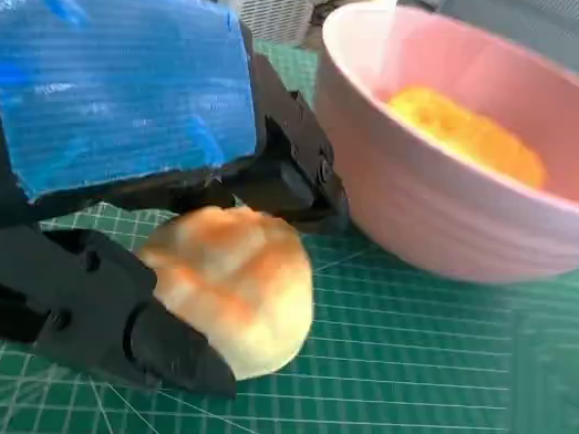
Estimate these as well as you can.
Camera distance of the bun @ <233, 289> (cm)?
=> 14.6
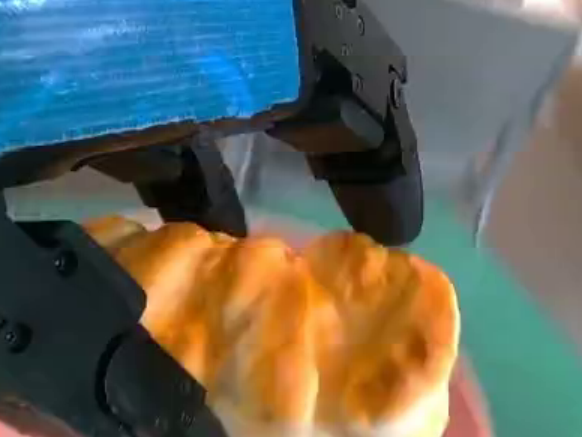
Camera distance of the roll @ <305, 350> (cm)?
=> 11.0
